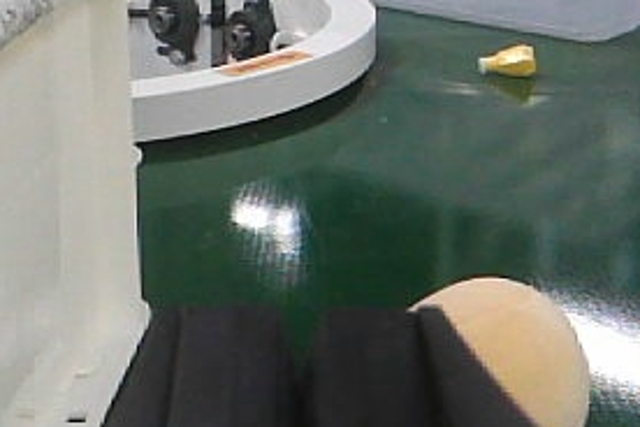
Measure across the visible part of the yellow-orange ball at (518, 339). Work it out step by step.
Real size ≈ 6.1 cm
Edges: (459, 283), (587, 405)
Size in the image = sqrt((587 - 459)^2 + (405 - 283)^2) = 177 px
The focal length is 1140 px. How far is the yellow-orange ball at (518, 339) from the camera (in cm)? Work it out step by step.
Distance from the camera = focal length * real size / size in the image = 1140 * 6.1 / 177 = 39.3 cm
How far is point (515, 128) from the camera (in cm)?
81.7
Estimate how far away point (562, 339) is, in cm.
41.7
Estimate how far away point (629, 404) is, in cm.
47.5
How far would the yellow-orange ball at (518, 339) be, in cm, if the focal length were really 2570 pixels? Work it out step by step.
Distance from the camera = focal length * real size / size in the image = 2570 * 6.1 / 177 = 88.6 cm
